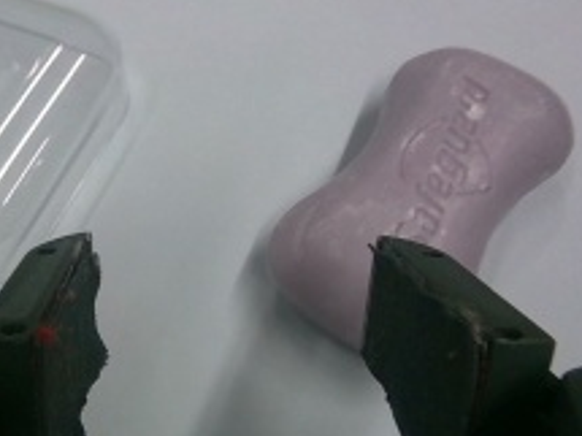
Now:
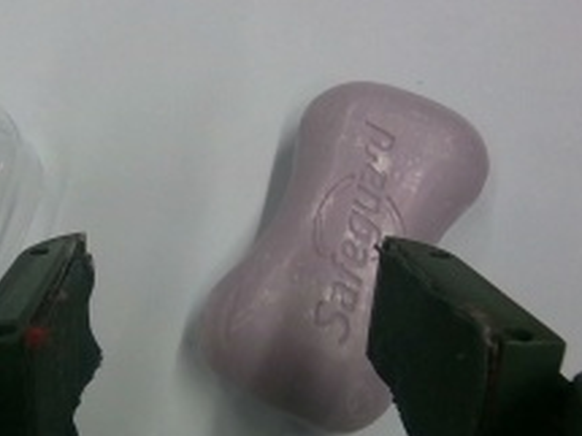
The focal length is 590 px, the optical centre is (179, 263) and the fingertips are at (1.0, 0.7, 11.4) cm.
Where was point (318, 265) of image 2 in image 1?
[402, 190]
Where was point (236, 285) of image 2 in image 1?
[318, 201]
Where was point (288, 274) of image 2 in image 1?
[372, 194]
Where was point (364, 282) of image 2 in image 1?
[445, 212]
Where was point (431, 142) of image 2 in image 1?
[524, 101]
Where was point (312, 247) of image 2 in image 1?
[398, 174]
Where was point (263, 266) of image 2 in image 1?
[348, 186]
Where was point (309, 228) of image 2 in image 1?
[397, 157]
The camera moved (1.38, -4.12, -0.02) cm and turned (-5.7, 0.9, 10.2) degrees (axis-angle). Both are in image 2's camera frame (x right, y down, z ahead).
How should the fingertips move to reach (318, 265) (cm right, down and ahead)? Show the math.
In image 1: (402, 190)
Lens distortion: small
Without the rotation = (402, 190) rotated by (5.7, -0.9, -10.2) degrees = (374, 92)
Shift in y = 92 - 265 = -173 px
Pixels from centre = 92 - 263 = -171 px
Depth = (focal length · move down - pixels from centre · move ahead) / shift = (590 · (-4.12) - (-171) · (-0.02)) / (-173) = (-2430.8 - 3.42) / (-173) = -2434.22 / (-173) = 14.1 cm
Right of the camera = (x - centre x) · depth / focal length = (318 - 179) · 14.1 / 590 = 3.3 cm
Down from the camera = (y - centre y) · depth / focal length = (265 - 263) · 14.1 / 590 = 0.0 cm
From the fingertips = (right, down, depth) - fingertips = (3.3, 0.0, 14.1) - (1.0, 0.7, 11.4) = (2.3, -0.7, 2.7) cm
Between the fingers? no
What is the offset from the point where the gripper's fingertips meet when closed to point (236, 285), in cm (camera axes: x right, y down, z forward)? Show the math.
In image 1: (318, 201)
Lens distortion: small
Without the rotation = (318, 201) rotated by (5.7, -0.9, -10.2) degrees = (292, 118)
Shift in y = 118 - 285 = -167 px
Pixels from centre = 118 - 263 = -145 px
Depth = (focal length · move down - pixels from centre · move ahead) / shift = (590 · (-4.12) - (-145) · (-0.02)) / (-167) = (-2430.8 - 2.9) / (-167) = -2433.7 / (-167) = 14.6 cm
Right of the camera = (x - centre x) · depth / focal length = (236 - 179) · 14.6 / 590 = 1.4 cm
Down from the camera = (y - centre y) · depth / focal length = (285 - 263) · 14.6 / 590 = 0.5 cm
From the fingertips = (right, down, depth) - fingertips = (1.4, 0.5, 14.6) - (1.0, 0.7, 11.4) = (0.4, -0.2, 3.2) cm
Between the fingers? no
